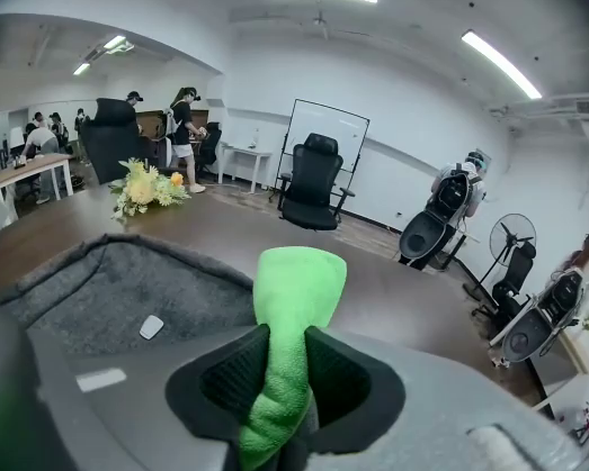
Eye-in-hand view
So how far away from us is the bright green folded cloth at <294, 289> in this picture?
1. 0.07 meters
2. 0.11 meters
2
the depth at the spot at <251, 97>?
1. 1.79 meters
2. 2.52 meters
2
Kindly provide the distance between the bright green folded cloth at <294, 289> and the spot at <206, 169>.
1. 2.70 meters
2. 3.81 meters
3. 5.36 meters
2
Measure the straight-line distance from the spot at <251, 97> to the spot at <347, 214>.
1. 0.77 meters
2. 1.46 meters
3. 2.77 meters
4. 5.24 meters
3
